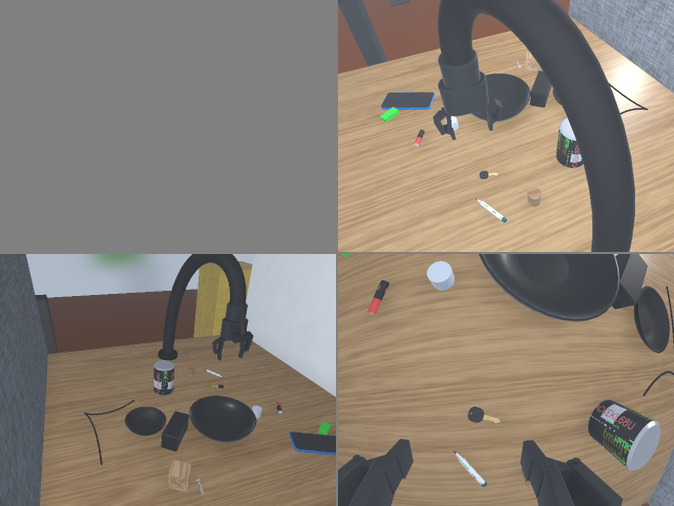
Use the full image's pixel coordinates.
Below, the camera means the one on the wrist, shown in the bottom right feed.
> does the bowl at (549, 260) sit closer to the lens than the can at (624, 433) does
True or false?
False.
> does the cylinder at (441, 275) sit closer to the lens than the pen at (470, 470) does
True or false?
True.
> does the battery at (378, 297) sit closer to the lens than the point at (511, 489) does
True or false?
True.
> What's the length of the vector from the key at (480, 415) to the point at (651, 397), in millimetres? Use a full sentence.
The vector from the key at (480, 415) to the point at (651, 397) has a length of 371 millimetres.
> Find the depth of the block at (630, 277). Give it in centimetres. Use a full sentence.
The distance between the lens and the block at (630, 277) is 18.7 centimetres.
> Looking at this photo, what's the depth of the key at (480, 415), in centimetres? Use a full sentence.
The camera is separated from the key at (480, 415) by 23.2 centimetres.
